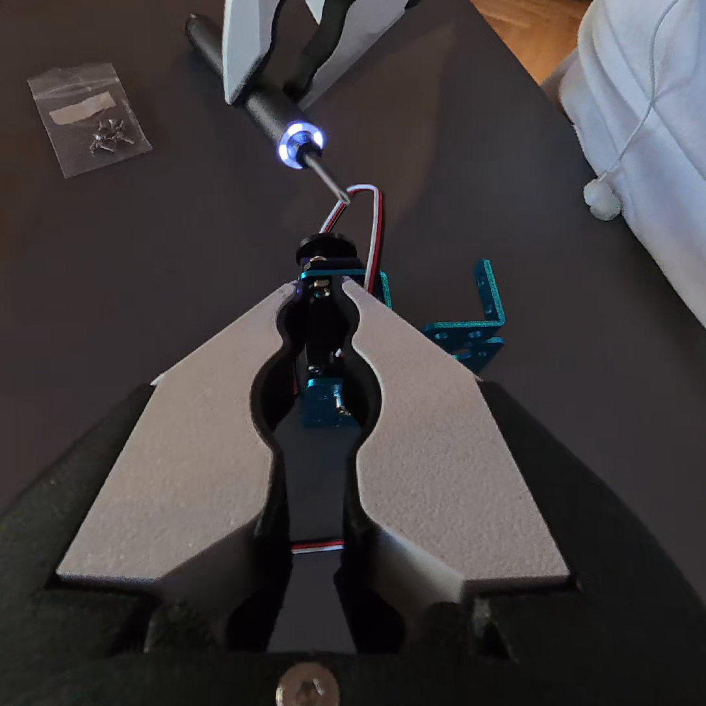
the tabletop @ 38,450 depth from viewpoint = 17.3 cm
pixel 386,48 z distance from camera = 29.4 cm
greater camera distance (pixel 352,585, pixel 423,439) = Pixel 352,585
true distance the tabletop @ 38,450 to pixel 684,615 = 18.1 cm
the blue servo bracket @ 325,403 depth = 16.7 cm
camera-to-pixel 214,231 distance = 22.2 cm
